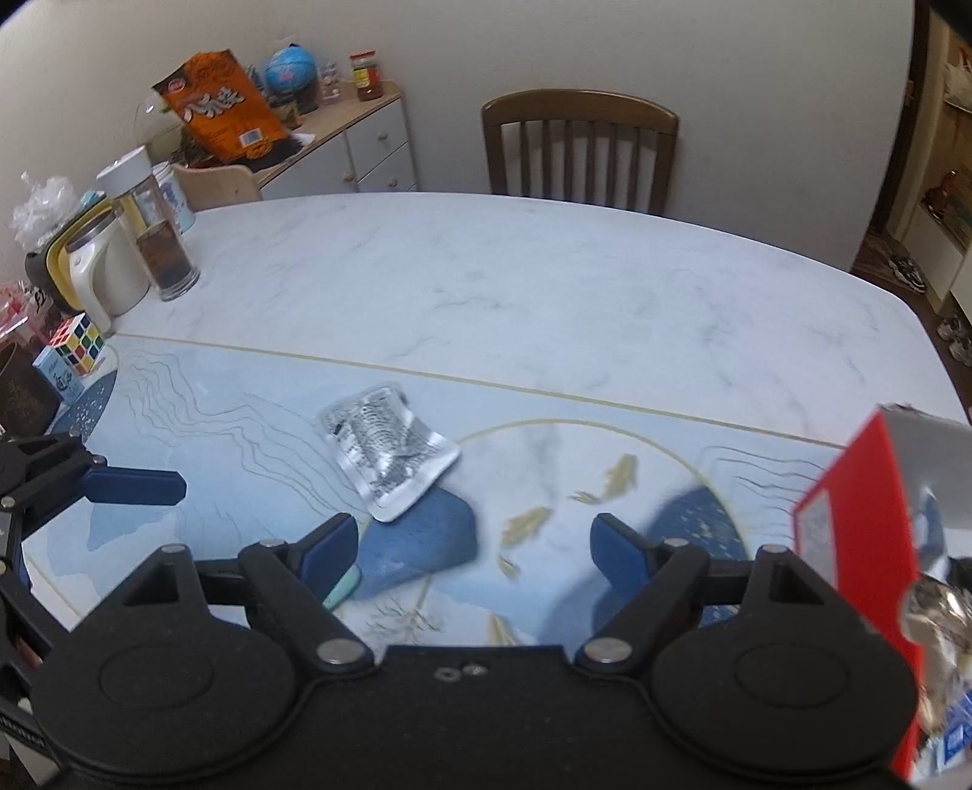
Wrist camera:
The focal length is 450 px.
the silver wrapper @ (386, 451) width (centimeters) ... 6.0
